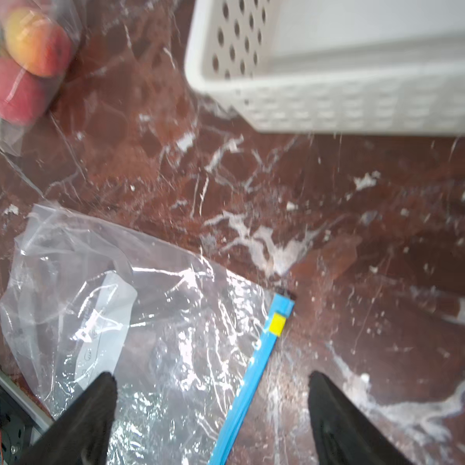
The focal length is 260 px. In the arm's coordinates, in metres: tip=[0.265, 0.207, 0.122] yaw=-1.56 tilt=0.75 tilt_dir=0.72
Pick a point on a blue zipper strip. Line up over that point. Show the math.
Blue zipper strip: pixel (281, 307)
Where the gripper would land: (288, 321)
Error right in the picture ≈ -0.005 m
Error up in the picture ≈ 0.009 m
Picture right, in the arm's axes = (cos(yaw), sin(yaw)) = (cos(-1.56), sin(-1.56)) = (0.011, -1.000)
Picture up, in the arm's axes = (-sin(yaw), cos(yaw)) = (1.000, 0.011)
Move = error right * picture right + error up * picture up = -0.005 * (0.011, -1.000) + 0.009 * (1.000, 0.011) = (0.009, 0.005) m
Goal = tip + move = (0.265, 0.207) + (0.009, 0.005) = (0.274, 0.212) m
Distance to move = sqrt(0.009^2 + 0.005^2) = 0.010 m
Lined up before the move (within 0.02 m)? 0.010 < 0.02, so yes
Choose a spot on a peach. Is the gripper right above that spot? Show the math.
Peach: pixel (38, 42)
Where the gripper would land: (288, 321)
Error right in the picture ≈ -0.274 m
Error up in the picture ≈ 0.275 m
Picture right, in the arm's axes = (cos(yaw), sin(yaw)) = (cos(-1.56), sin(-1.56)) = (0.011, -1.000)
Picture up, in the arm's axes = (-sin(yaw), cos(yaw)) = (1.000, 0.011)
Move = error right * picture right + error up * picture up = -0.274 * (0.011, -1.000) + 0.275 * (1.000, 0.011) = (0.272, 0.277) m
Goal = tip + move = (0.265, 0.207) + (0.272, 0.277) = (0.537, 0.484) m
Distance to move = sqrt(0.272^2 + 0.277^2) = 0.388 m
Lined up (within 0.02 m)? 0.388 >= 0.02, so no
